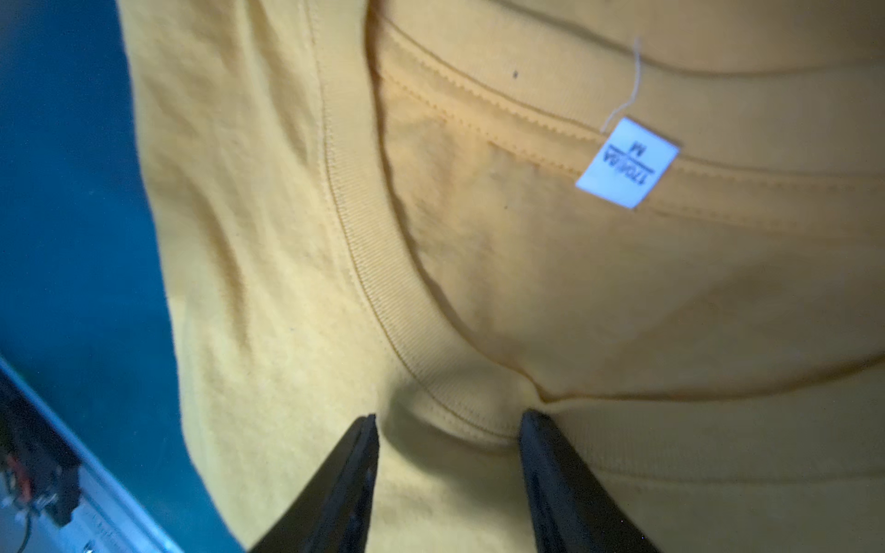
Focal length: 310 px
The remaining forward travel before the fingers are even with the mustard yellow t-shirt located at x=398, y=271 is 2.6 cm.
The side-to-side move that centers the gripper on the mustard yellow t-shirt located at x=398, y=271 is 1.4 cm to the left.
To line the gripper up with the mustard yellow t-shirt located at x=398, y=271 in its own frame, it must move 4.3 cm up.
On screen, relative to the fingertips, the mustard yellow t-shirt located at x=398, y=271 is higher.
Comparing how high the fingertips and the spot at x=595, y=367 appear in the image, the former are lower.
